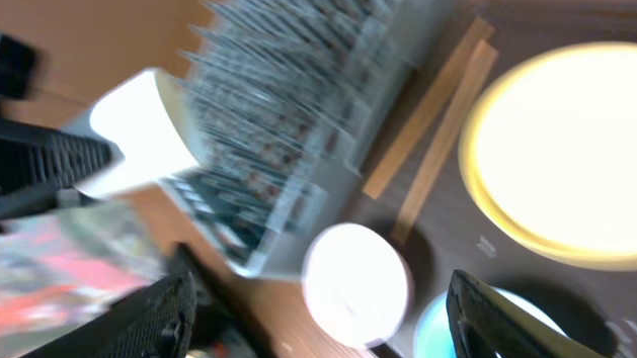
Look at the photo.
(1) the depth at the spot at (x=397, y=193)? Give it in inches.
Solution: 15.3 in
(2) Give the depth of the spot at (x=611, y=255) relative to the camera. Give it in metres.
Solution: 0.260 m
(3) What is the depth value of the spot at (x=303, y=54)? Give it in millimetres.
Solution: 530 mm
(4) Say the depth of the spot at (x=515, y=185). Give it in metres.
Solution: 0.315 m
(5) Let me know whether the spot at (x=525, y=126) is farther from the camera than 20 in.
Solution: no
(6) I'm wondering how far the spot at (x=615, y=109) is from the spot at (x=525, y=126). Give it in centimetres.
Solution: 6.7 cm
